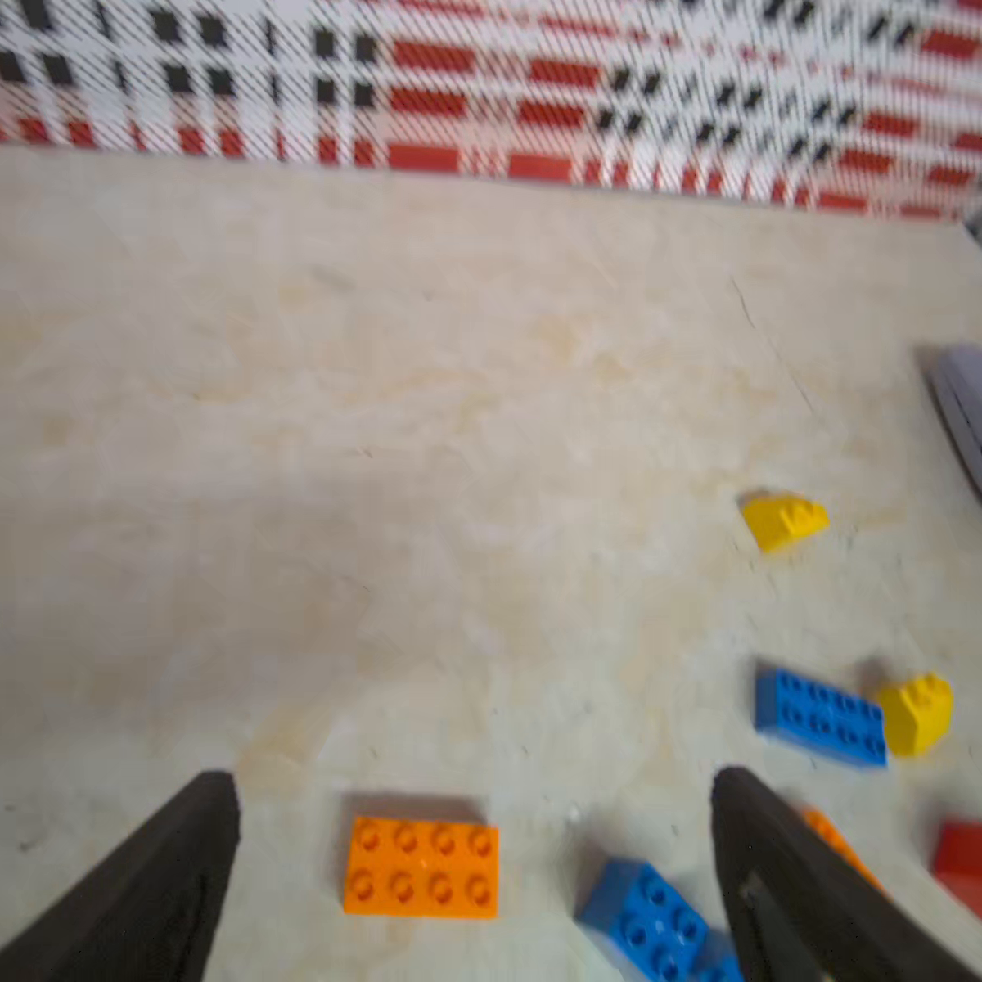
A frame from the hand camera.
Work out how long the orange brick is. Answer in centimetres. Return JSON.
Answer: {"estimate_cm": 6.4}
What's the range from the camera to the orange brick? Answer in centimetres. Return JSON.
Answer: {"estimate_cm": 22.8}
